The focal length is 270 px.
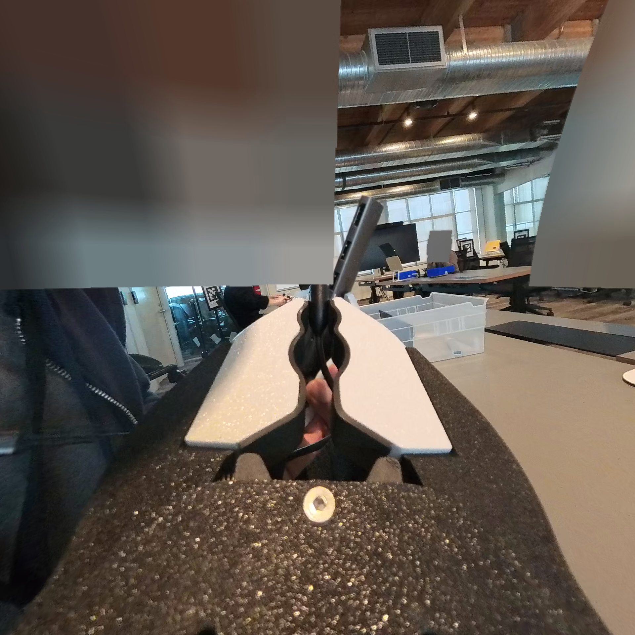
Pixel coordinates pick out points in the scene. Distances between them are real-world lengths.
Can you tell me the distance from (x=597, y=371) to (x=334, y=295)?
1.387 ft

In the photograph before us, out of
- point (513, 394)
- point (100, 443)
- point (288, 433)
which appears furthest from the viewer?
point (513, 394)

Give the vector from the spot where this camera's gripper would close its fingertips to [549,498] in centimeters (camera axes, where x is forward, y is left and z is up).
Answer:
(5.7, -17.5, -14.5)

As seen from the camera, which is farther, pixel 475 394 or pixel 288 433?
pixel 475 394

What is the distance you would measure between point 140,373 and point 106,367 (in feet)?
0.325

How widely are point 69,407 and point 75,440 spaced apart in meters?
0.023

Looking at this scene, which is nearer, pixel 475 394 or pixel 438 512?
pixel 438 512

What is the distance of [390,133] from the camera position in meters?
4.763

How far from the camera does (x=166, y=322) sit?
13.072 feet

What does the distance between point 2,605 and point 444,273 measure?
375.8 centimetres

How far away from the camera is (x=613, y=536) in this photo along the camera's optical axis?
169 millimetres

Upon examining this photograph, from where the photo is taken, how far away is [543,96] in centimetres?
417.0

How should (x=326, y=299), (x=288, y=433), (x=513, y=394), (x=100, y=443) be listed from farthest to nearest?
(x=513, y=394), (x=100, y=443), (x=326, y=299), (x=288, y=433)

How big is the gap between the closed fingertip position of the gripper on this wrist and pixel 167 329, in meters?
4.440

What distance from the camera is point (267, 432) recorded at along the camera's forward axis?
6.6 centimetres

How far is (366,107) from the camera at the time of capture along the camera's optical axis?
12.723 ft

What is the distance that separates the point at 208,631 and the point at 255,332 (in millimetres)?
74

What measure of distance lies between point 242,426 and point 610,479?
0.301 metres

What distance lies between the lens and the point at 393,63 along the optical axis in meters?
2.305

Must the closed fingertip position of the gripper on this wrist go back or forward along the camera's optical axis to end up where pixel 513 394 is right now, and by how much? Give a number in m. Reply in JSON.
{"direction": "forward", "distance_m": 0.200}

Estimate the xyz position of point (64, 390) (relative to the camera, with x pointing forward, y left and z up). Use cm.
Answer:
(18.8, 17.8, -5.1)

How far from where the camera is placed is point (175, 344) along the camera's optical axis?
4.098m

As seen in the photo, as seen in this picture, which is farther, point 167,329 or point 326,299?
point 167,329

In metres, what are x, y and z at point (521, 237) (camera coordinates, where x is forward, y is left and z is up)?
(3.410, -2.614, 1.027)

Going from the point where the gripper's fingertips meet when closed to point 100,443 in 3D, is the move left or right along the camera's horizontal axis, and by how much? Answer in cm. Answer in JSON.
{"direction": "left", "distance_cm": 15.9}

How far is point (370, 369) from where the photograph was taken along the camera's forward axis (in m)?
0.086

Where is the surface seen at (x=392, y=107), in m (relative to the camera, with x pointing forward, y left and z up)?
(3.817, -1.069, 3.012)
